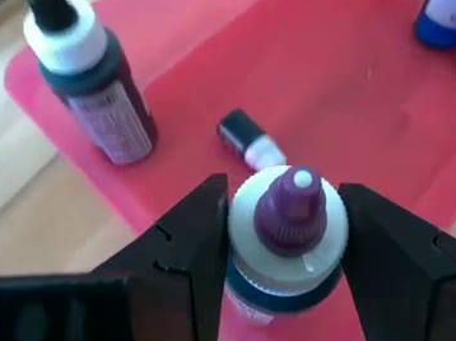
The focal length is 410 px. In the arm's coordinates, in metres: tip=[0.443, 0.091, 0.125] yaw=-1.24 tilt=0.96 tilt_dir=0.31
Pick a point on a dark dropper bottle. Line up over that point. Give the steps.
Dark dropper bottle: pixel (284, 224)
Where the gripper would land: (264, 294)
Offset right in the image ≈ -0.004 m
Offset up in the image ≈ -0.015 m (as if seen from straight overhead; perspective puts the point's pixel above the landing spot)
Image right, in the arm's axes = (cos(yaw), sin(yaw)) = (cos(-1.24), sin(-1.24)) = (0.325, -0.946)
Image up, in the arm's axes = (-sin(yaw), cos(yaw)) = (0.946, 0.325)
Move = offset right · image right + offset up · image up = -0.004 · (0.325, -0.946) + (-0.015) · (0.946, 0.325) = (-0.015, -0.001) m
Goal = tip + move = (0.443, 0.091) + (-0.015, -0.001) = (0.428, 0.090) m
Length of the move = √((-0.015)² + (-0.001)²) = 0.015 m
Lined up to begin with (within 0.02 m)? 0.015 < 0.02, so yes
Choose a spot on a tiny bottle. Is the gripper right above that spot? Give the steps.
Tiny bottle: pixel (254, 140)
Where the gripper would land: (264, 294)
Offset right in the image ≈ -0.006 m
Offset up in the image ≈ 0.074 m
Image right, in the arm's axes = (cos(yaw), sin(yaw)) = (cos(-1.24), sin(-1.24)) = (0.325, -0.946)
Image up, in the arm's axes = (-sin(yaw), cos(yaw)) = (0.946, 0.325)
Move = offset right · image right + offset up · image up = -0.006 · (0.325, -0.946) + 0.074 · (0.946, 0.325) = (0.068, 0.030) m
Goal = tip + move = (0.443, 0.091) + (0.068, 0.030) = (0.511, 0.121) m
Length of the move = √(0.068² + 0.030²) = 0.074 m
Lined up (within 0.02 m)? 0.074 ≥ 0.02, so no
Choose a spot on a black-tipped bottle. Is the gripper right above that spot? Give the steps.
Black-tipped bottle: pixel (92, 82)
Where the gripper would land: (264, 294)
Offset right in the image ≈ -0.075 m
Offset up in the image ≈ 0.064 m
Image right, in the arm's axes = (cos(yaw), sin(yaw)) = (cos(-1.24), sin(-1.24)) = (0.325, -0.946)
Image up, in the arm's axes = (-sin(yaw), cos(yaw)) = (0.946, 0.325)
Move = offset right · image right + offset up · image up = -0.075 · (0.325, -0.946) + 0.064 · (0.946, 0.325) = (0.036, 0.092) m
Goal = tip + move = (0.443, 0.091) + (0.036, 0.092) = (0.479, 0.183) m
Length of the move = √(0.036² + 0.092²) = 0.099 m
Lined up (within 0.02 m)? 0.099 ≥ 0.02, so no
